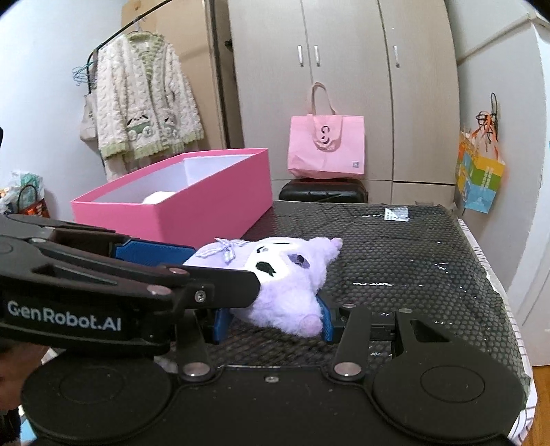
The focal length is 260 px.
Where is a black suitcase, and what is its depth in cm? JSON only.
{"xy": [323, 192], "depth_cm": 98.1}
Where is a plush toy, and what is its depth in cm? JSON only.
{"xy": [288, 278], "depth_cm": 12.9}
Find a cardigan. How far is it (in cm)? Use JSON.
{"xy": [144, 103], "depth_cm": 93.5}
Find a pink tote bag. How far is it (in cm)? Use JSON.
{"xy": [326, 144], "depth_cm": 97.7}
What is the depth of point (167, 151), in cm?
113.4
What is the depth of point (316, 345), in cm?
19.9
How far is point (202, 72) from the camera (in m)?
1.142
